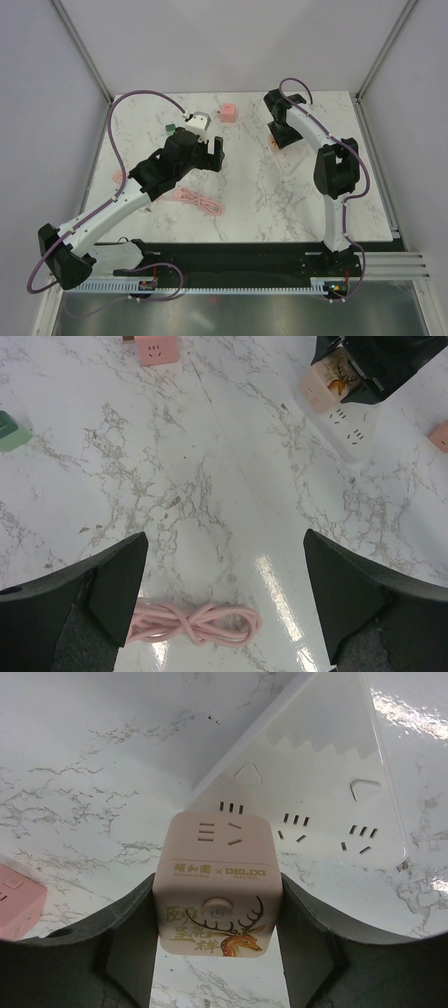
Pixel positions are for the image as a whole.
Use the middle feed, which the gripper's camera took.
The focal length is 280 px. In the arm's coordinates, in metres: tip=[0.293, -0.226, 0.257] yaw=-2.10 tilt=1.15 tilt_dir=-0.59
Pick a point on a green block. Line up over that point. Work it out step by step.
Green block: at (10, 430)
Spot straight below the gripper: (207, 564)
Gap right in the picture ≈ -0.261 m
Gap up in the picture ≈ 0.169 m
Picture right, in the arm's axes = (cos(yaw), sin(yaw)) = (cos(-2.10), sin(-2.10)) = (-0.505, -0.863)
Picture up, in the arm's axes = (-sin(yaw), cos(yaw)) = (0.863, -0.505)
Move = gap right * picture right + gap up * picture up = -0.261 * (-0.505, -0.863) + 0.169 * (0.863, -0.505) = (0.278, 0.140) m
Goal = tip + move = (0.293, -0.226) + (0.278, 0.140) = (0.571, -0.086) m
Distance to move = sqrt(0.278^2 + 0.140^2) = 0.311 m
Lined up before moving (within 0.02 m)? 0.311 >= 0.02, so no
